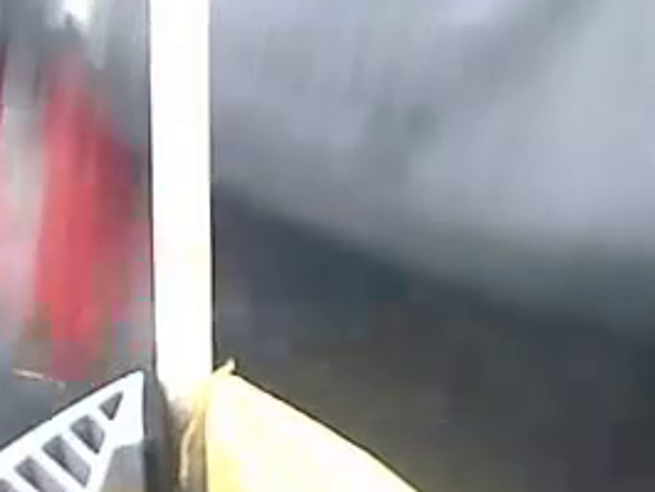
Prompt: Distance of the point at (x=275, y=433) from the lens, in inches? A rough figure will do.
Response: Close to 5 inches.

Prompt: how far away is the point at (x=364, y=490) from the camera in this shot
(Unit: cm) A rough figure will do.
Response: 11 centimeters.

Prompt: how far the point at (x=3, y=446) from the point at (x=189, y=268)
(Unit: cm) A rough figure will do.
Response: roughly 41 centimeters

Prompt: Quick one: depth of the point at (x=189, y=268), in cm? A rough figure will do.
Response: I'd say 13 centimeters.

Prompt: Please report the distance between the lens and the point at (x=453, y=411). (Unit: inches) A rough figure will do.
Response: 24 inches or so.

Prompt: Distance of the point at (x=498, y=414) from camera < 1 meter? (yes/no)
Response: Yes.

